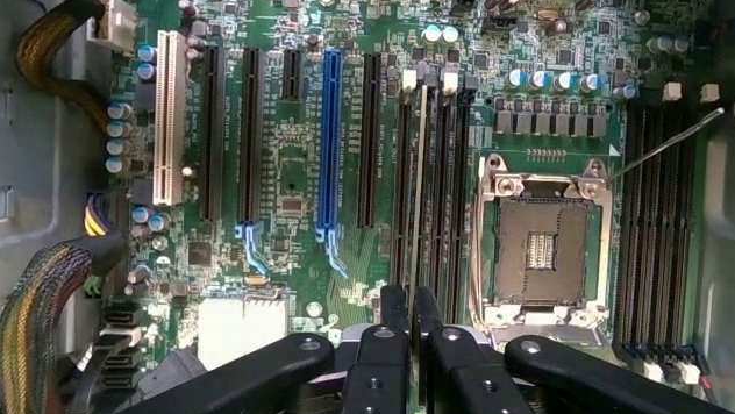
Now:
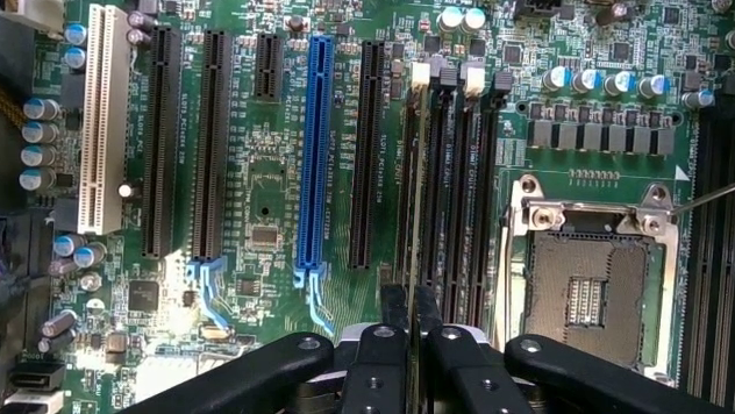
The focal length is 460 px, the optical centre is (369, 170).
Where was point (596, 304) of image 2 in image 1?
[549, 252]
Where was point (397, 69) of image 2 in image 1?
[391, 74]
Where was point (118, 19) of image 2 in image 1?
[178, 41]
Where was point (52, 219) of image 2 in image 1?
[130, 195]
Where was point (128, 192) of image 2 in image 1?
[189, 172]
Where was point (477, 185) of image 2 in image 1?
[455, 162]
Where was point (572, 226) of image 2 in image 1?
[530, 192]
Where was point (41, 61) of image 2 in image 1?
[117, 73]
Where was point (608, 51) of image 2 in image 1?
[555, 56]
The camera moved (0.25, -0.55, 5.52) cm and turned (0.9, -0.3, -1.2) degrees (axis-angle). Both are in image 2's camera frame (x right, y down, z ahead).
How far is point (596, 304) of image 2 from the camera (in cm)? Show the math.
Match in image 1: (549, 252)
Lens distortion: small
Corrected for the turn = (549, 252) rotated by (-0.9, 0.3, 1.2) degrees = (550, 263)
Disparity in x = 550 − 596 = -46 px
Pixels from centre = 550 − 369 = 181 px
Depth = (focal length × move right − pixels from centre × move ahead) ÷ disparity = (460 × 0.25 − 181 × 5.52) ÷ (-46) = (115 − 999.12) ÷ (-46) = -884.12 ÷ (-46) = 19.2 cm
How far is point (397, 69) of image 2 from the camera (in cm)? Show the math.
Match in image 1: (391, 74)
Lens distortion: small
Corrected for the turn = (391, 74) rotated by (-0.9, 0.3, 1.2) degrees = (395, 82)
Disparity in y = 82 − 69 = 13 px
Pixels from centre = 82 − 170 = -88 px
Depth = (focal length × move down − pixels from centre × move ahead) ÷ disparity = (460 × (-0.55) − (-88) × 5.52) ÷ 13 = (-253 − (-485.76)) ÷ 13 = 232.76 ÷ 13 = 17.9 cm
